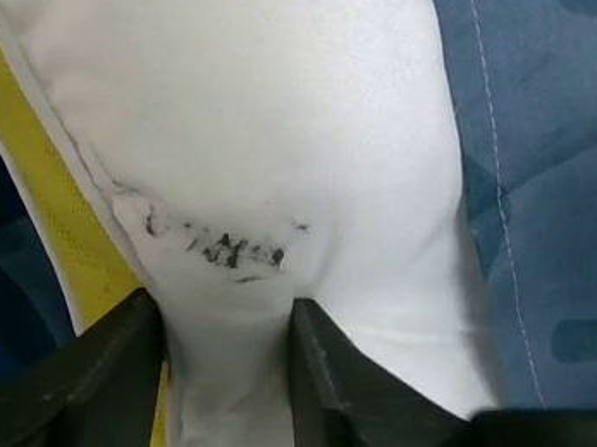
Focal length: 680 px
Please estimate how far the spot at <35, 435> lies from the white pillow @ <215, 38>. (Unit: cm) Roughly 10.6 cm in a straight line.
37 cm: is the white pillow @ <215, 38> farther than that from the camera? no
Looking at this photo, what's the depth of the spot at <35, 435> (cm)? 6.6 cm from the camera.
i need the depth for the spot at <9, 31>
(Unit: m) Roughly 0.142 m.
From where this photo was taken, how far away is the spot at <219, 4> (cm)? It's about 14.9 cm away.
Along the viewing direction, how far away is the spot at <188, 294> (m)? 0.153 m, roughly.
